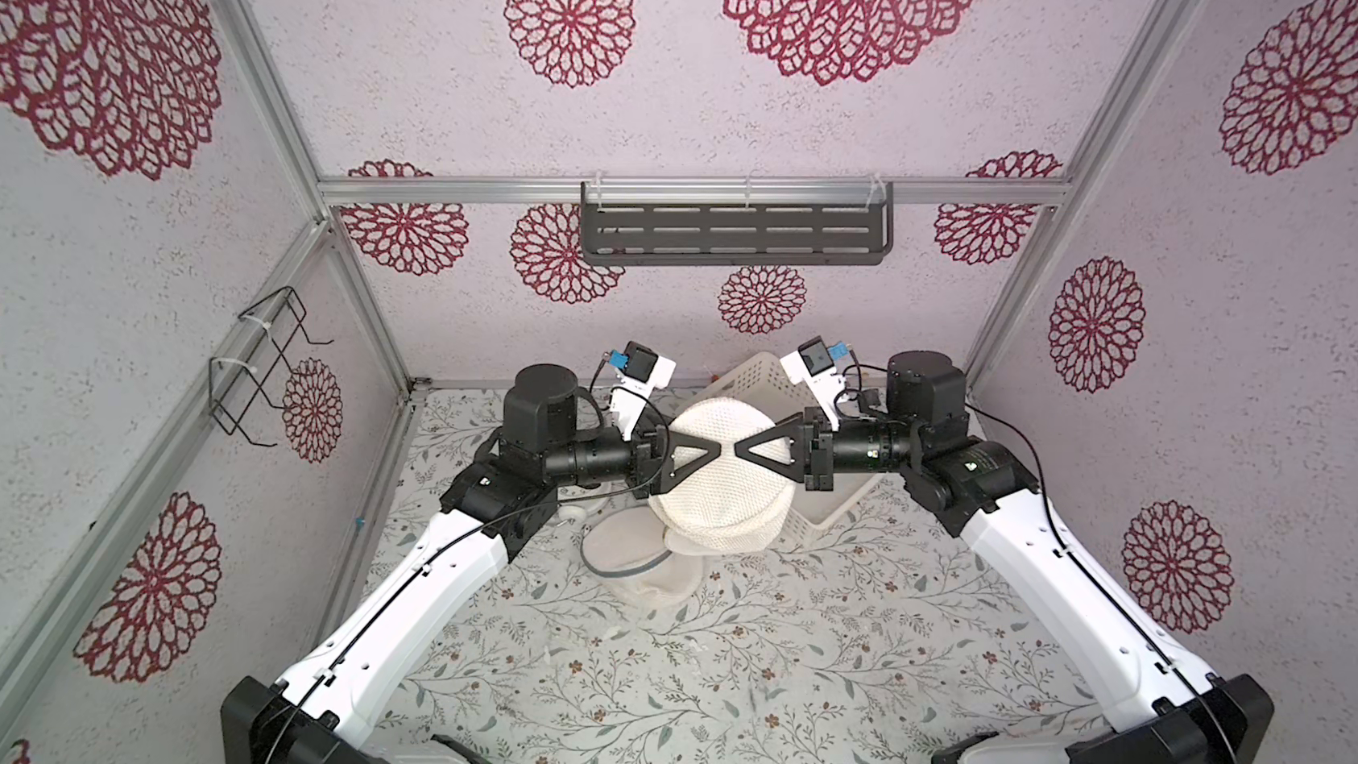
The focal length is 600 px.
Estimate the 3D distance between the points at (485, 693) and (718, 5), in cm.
98.2
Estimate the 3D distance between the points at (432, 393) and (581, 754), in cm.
77.0
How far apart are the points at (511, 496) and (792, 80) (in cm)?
72.4
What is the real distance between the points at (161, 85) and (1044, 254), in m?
1.263
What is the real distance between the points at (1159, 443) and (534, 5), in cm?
101.9
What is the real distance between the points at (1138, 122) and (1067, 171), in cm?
10.5
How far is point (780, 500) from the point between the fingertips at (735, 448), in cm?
7.5
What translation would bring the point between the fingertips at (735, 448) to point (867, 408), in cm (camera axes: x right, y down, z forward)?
12.4, -4.1, -5.6
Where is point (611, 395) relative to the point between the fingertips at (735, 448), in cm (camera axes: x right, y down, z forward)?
-13.1, -5.4, -6.1
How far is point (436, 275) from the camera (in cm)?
108.9
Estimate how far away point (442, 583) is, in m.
0.470
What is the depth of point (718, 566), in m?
0.975
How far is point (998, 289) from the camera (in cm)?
111.9
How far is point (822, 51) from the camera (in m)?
0.822
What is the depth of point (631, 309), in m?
1.159
